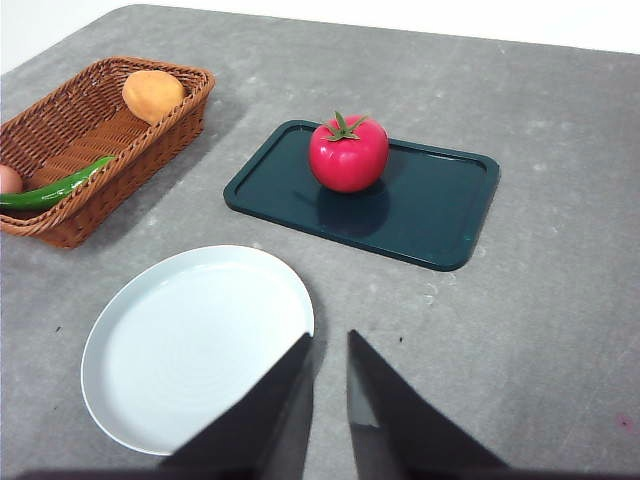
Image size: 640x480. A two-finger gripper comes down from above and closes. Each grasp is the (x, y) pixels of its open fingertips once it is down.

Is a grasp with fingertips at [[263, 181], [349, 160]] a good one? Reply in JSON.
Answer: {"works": false, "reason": "finger_hits_object"}

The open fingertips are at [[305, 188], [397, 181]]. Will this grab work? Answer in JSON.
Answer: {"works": false, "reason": "slips"}

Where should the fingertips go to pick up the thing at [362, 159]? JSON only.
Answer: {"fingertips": [[305, 160], [393, 152]]}

